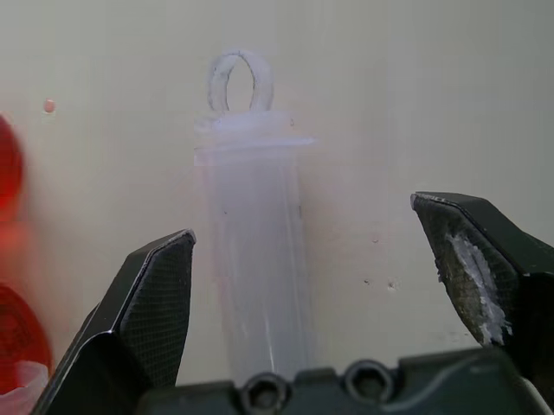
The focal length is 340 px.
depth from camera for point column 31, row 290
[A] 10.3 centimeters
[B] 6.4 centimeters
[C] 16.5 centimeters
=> C
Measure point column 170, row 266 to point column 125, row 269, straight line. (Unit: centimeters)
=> 1.2 centimeters
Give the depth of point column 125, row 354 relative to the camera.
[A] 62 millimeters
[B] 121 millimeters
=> A
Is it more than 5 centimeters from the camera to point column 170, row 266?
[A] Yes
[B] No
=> A
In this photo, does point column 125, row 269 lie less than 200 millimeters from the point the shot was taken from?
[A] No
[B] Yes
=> B
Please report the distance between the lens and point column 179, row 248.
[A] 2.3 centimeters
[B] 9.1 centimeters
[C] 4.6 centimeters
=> B
